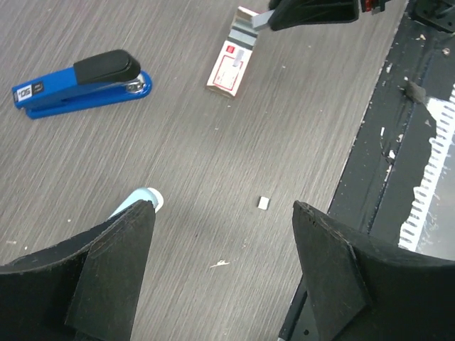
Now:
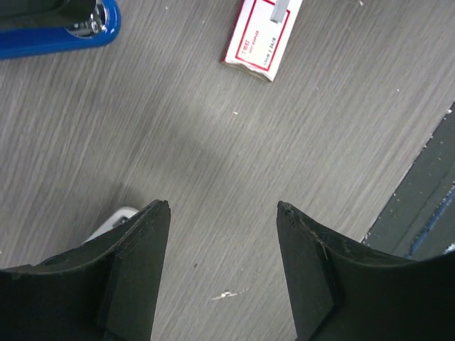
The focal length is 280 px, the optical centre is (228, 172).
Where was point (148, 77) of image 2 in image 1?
[165, 111]
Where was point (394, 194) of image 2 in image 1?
[340, 180]
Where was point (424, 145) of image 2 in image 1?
[353, 145]
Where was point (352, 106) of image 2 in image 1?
[292, 122]
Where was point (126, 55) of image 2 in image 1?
[154, 101]
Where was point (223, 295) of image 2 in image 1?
[219, 264]
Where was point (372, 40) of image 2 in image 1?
[295, 84]
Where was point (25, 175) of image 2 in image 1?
[92, 169]
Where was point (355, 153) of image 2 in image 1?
[301, 151]
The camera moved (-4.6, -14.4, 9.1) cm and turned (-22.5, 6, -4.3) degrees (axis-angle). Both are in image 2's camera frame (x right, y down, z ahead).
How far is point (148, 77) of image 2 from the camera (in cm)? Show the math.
Match in image 1: (165, 111)
Lens distortion: small
With the camera's turn undone = (165, 111) rotated by (22.5, -6, 4.3) degrees = (128, -35)
Shift in y = -35 - 77 = -112 px
Pixels from centre = -35 - 172 = -207 px
Depth = (focal length * move down - pixels from centre * move ahead) / shift = (280 * (-14.4) - (-207) * 9.1) / (-112) = (-4032 - (-1883.7)) / (-112) = -2148.3 / (-112) = 19.2 cm
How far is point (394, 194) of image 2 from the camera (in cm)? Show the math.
Match in image 1: (340, 180)
Lens distortion: small
With the camera's turn undone = (340, 180) rotated by (22.5, -6, 4.3) degrees = (316, 75)
Shift in y = 75 - 194 = -119 px
Pixels from centre = 75 - 172 = -97 px
Depth = (focal length * move down - pixels from centre * move ahead) / shift = (280 * (-14.4) - (-97) * 9.1) / (-119) = (-4032 - (-882.7)) / (-119) = -3149.3 / (-119) = 26.5 cm
